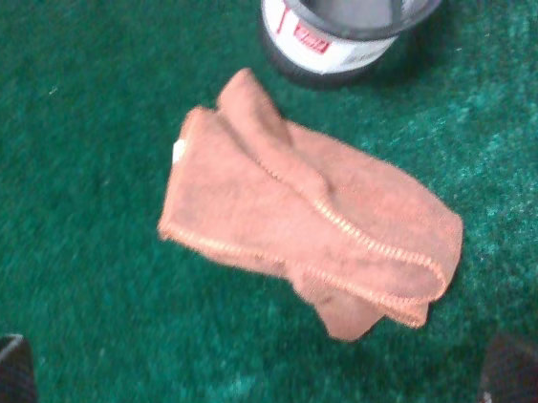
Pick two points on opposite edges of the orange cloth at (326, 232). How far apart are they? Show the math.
Real size ~ 16.4 cm
Endpoints: (180, 137), (433, 301)
Size in pixels = sqrt((433 - 180)**2 + (301 - 137)**2) = 302 px
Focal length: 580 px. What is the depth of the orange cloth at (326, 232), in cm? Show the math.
Depth = focal length * real size / size in pixels = 580 * 16.4 / 302 = 31.5 cm
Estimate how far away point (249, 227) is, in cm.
31.1
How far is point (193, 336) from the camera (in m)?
0.329
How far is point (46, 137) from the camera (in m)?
0.337
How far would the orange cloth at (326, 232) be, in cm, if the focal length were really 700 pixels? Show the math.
Depth = focal length * real size / size in pixels = 700 * 16.4 / 302 = 38.0 cm
